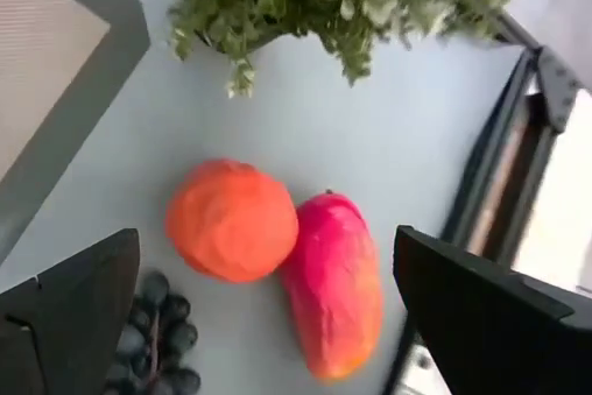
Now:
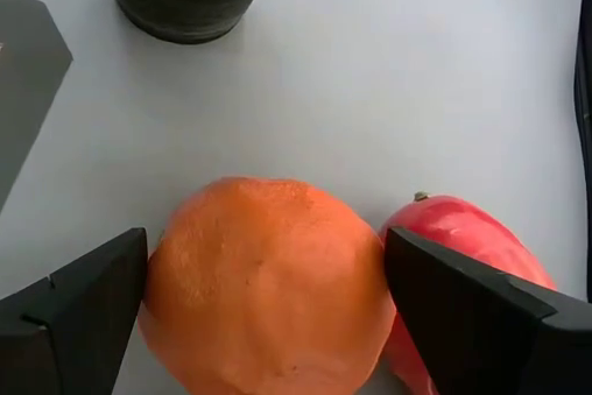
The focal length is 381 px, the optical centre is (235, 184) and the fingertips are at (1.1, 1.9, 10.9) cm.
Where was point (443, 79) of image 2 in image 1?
[382, 120]
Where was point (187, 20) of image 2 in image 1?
[226, 44]
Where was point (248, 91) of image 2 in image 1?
[252, 96]
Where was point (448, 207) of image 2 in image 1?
[338, 202]
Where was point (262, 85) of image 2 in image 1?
[261, 94]
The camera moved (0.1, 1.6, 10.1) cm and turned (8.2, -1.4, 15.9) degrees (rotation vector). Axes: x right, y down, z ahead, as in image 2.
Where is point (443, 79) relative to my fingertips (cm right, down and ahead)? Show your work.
In image 1: (382, 120)
Lens distortion: small
With the camera's turn undone = (382, 120) rotated by (-8.2, 1.4, -15.9) degrees = (374, 136)
Shift in x = 374 - 443 = -69 px
Pixels from centre = 374 - 235 = 139 px
Depth = (focal length * move right - pixels from centre * move ahead) / shift = (381 * 0.1 - 139 * 10.1) / (-69) = (38.1 - 1403.9) / (-69) = -1365.8 / (-69) = 19.8 cm
Right of the camera ≈ 11.0 cm
Down from the camera ≈ -5.5 cm
Offset = (right, down, depth) - fingertips = (11.0, -5.5, 19.8) - (1.1, 1.9, 10.9) = (9.9, -7.4, 8.9) cm
Between the fingers? no
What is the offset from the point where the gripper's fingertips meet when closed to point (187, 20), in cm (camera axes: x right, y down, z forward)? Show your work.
In image 1: (226, 44)
Lens distortion: small
With the camera's turn undone = (226, 44) rotated by (-8.2, 1.4, -15.9) degrees = (206, 109)
Shift in y = 109 - 20 = 89 px
Pixels from centre = 109 - 184 = -75 px
Depth = (focal length * move down - pixels from centre * move ahead) / shift = (381 * 1.6 - (-75) * 10.1) / 89 = (609.6 - (-757.5)) / 89 = 1367.1 / 89 = 15.4 cm
Right of the camera = (x - centre x) * depth / focal length = (187 - 235) * 15.4 / 381 = -1.9 cm
Down from the camera = (y - centre y) * depth / focal length = (20 - 184) * 15.4 / 381 = -6.6 cm
Offset = (right, down, depth) - fingertips = (-1.9, -6.6, 15.4) - (1.1, 1.9, 10.9) = (-3.0, -8.5, 4.5) cm
Between the fingers? no
